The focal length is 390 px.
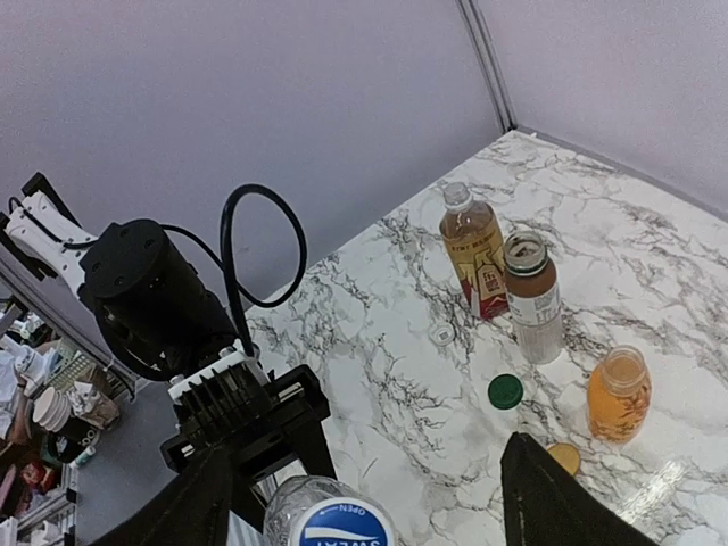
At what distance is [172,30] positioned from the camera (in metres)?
0.497

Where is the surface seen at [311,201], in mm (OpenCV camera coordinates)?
(-82, -130, 741)

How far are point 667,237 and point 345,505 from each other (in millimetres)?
551

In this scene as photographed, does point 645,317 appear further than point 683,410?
Yes

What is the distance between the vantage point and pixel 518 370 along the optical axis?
1.367ft

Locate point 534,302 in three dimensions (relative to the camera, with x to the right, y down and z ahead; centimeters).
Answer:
(16.5, 2.9, 33.4)

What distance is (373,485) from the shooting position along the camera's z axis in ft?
1.303

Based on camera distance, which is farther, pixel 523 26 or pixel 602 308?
pixel 523 26

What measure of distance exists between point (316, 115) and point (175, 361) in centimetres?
55.0

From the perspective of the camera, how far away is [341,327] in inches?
23.55

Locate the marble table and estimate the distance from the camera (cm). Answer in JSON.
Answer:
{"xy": [637, 228], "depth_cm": 45.5}

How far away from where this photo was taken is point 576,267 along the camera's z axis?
0.470m

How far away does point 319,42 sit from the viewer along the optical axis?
60.1 centimetres

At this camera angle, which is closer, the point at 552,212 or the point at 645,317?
the point at 645,317

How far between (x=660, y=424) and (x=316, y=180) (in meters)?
0.662

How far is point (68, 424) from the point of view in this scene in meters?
0.625

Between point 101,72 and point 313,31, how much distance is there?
36.1 centimetres

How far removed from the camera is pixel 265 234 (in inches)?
29.03
